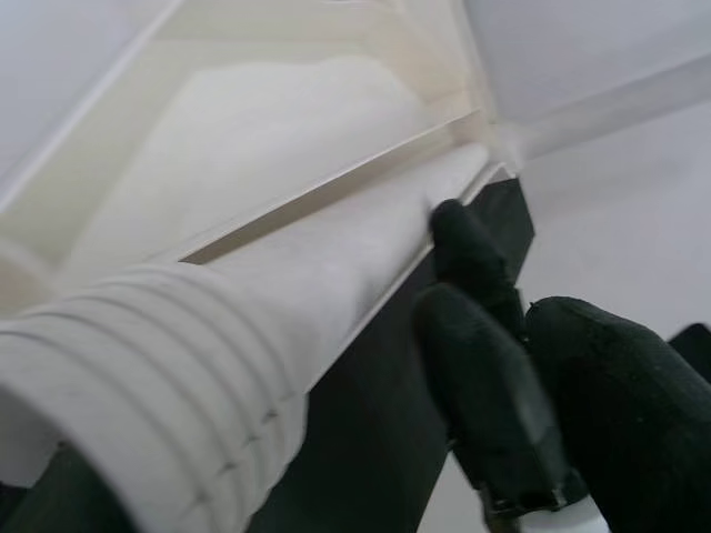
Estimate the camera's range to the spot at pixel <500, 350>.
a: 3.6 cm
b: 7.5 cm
b
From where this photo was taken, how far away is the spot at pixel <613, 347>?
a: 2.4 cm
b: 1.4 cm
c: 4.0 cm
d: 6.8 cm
d
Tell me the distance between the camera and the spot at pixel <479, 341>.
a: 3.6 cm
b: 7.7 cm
b
